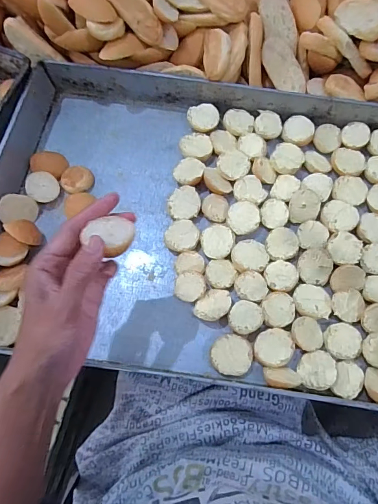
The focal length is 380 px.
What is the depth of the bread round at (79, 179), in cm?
49.0
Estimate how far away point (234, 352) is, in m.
0.416
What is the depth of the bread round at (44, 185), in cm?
47.2
